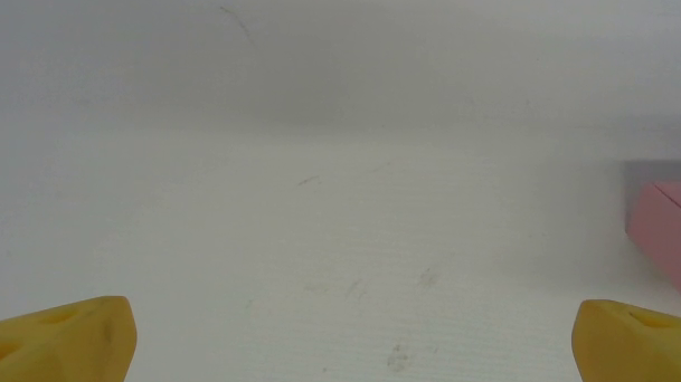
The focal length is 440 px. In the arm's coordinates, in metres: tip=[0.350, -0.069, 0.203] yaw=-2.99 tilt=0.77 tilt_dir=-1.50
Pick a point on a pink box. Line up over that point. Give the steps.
Pink box: pixel (668, 221)
Where the gripper would land: (330, 306)
Gap right in the picture: about 0.199 m
Gap up in the picture: about 0.049 m
Picture right, in the arm's axes = (cos(yaw), sin(yaw)) = (cos(-2.99), sin(-2.99)) = (-0.989, -0.151)
Picture up, in the arm's axes = (-sin(yaw), cos(yaw)) = (0.151, -0.989)
Move = gap right * picture right + gap up * picture up = 0.199 * (-0.989, -0.151) + 0.049 * (0.151, -0.989) = (-0.189, -0.079) m
Target = tip + move = (0.350, -0.069) + (-0.189, -0.079) = (0.161, -0.148) m
Length of the move = sqrt((-0.189)^2 + (-0.079)^2) = 0.205 m
Lined up before the move (within 0.02 m)? 0.205 >= 0.02, so no
